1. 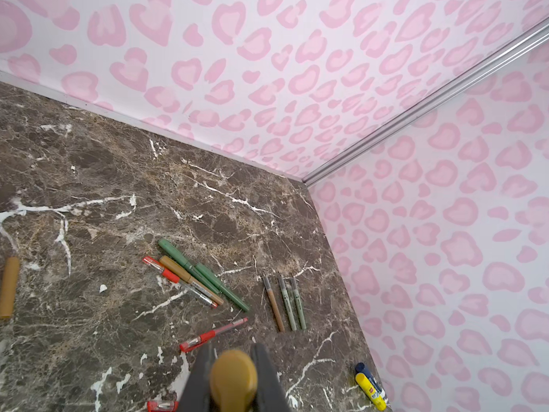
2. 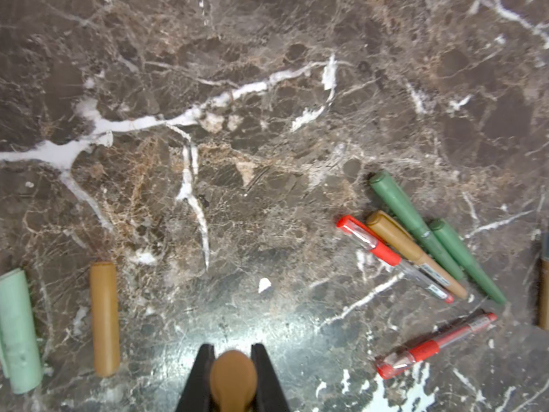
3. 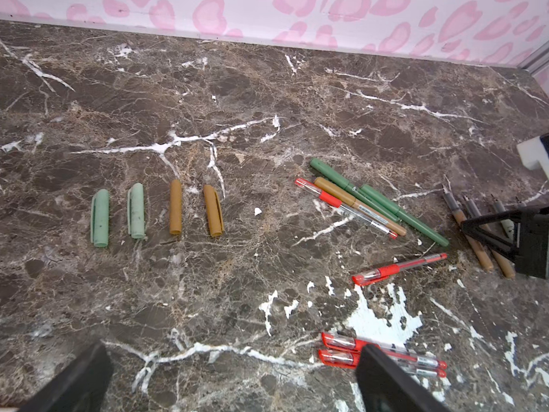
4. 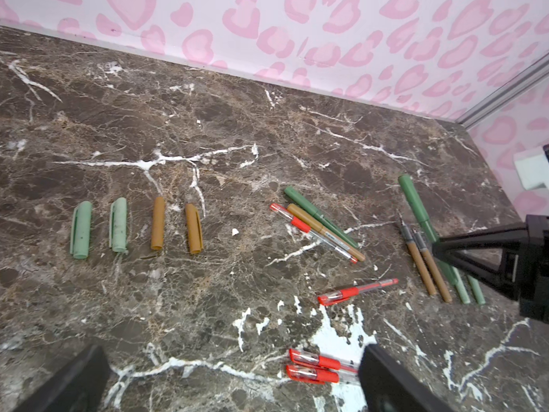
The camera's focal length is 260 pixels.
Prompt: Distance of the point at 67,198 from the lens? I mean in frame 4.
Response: 260 millimetres

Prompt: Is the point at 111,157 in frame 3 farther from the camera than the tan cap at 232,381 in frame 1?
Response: yep

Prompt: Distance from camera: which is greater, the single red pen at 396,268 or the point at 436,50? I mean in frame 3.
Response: the point at 436,50

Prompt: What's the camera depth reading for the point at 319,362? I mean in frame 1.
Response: 620 millimetres

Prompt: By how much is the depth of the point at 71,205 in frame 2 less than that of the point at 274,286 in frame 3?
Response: 174 millimetres

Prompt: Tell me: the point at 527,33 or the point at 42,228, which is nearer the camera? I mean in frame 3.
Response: the point at 42,228

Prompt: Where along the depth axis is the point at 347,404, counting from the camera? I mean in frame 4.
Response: 320 millimetres

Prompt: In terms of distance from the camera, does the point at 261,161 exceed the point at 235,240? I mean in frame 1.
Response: yep

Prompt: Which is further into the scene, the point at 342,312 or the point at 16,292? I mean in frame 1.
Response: the point at 342,312

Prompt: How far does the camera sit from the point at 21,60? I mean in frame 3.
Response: 292 millimetres

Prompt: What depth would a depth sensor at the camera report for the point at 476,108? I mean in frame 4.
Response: 828 millimetres

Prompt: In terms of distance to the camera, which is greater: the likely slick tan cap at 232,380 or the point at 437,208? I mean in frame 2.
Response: the point at 437,208

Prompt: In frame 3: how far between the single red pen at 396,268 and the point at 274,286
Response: 161 millimetres

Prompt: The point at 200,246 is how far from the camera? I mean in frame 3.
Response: 285 millimetres

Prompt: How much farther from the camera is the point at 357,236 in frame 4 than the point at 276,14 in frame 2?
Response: 280 millimetres

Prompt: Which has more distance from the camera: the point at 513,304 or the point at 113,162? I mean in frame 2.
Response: the point at 513,304

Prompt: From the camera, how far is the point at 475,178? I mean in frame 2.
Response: 277 millimetres

